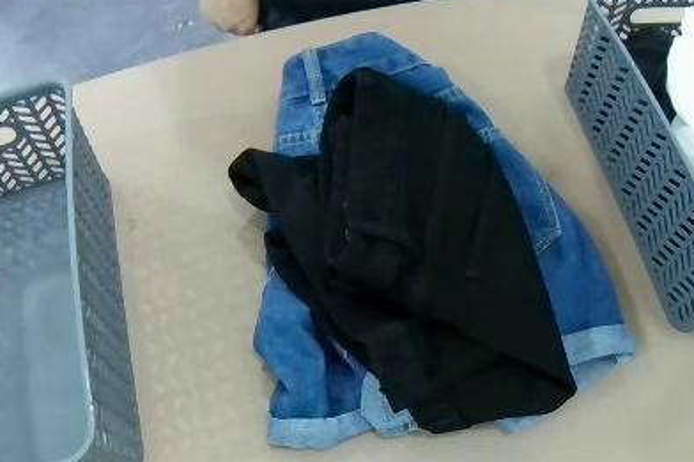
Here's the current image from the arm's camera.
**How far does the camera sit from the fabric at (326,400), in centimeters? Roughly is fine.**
46 centimeters.

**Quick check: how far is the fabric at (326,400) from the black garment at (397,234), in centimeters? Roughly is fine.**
13 centimeters.

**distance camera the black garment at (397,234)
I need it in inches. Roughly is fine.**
17 inches.

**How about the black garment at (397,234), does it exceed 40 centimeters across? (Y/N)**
N.

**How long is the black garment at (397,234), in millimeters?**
267 millimeters.

